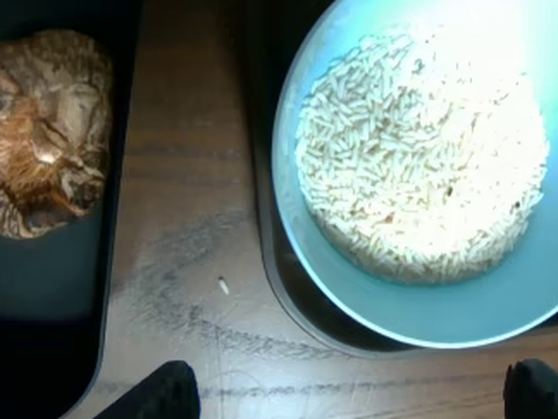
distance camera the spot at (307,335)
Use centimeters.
About 21.7 centimetres.

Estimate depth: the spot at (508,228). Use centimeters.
About 19.7 centimetres.

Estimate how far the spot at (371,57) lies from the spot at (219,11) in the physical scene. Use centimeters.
About 5.4 centimetres.

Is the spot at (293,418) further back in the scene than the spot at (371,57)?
Yep.

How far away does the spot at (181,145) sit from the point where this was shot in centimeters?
About 19.9 centimetres.

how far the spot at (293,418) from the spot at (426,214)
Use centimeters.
About 9.6 centimetres.

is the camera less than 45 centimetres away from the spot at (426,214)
Yep.

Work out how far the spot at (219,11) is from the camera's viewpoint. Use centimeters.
About 19.2 centimetres.

